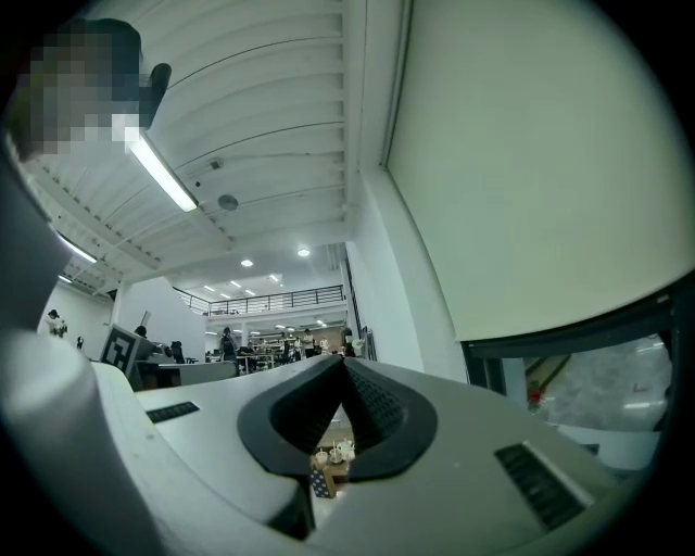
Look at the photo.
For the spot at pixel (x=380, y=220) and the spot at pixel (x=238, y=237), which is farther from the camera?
The spot at pixel (x=238, y=237), I'd say.

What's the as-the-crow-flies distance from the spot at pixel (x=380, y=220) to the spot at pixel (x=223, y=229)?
It comes to 2.10m.

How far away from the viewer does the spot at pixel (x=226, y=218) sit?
It's about 1.74m away.

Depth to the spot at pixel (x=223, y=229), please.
It's 1.89m away.

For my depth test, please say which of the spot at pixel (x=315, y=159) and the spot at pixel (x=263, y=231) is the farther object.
That would be the spot at pixel (x=263, y=231).

